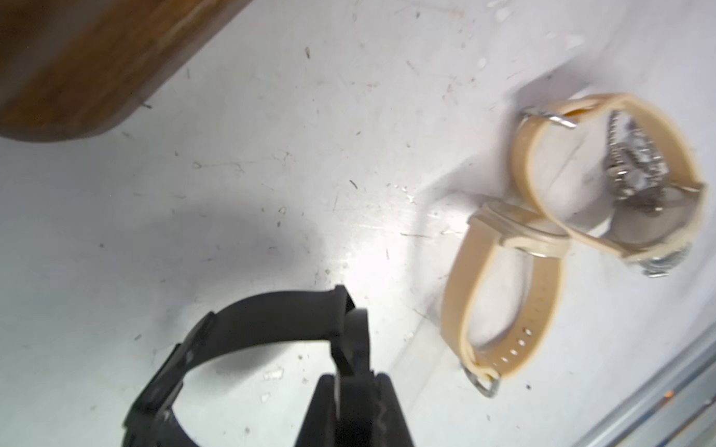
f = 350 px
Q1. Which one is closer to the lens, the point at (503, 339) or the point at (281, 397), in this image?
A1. The point at (281, 397), by the look of it.

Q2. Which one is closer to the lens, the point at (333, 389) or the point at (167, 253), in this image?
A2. The point at (333, 389), by the look of it.

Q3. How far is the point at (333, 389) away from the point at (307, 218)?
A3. About 2.3 inches.

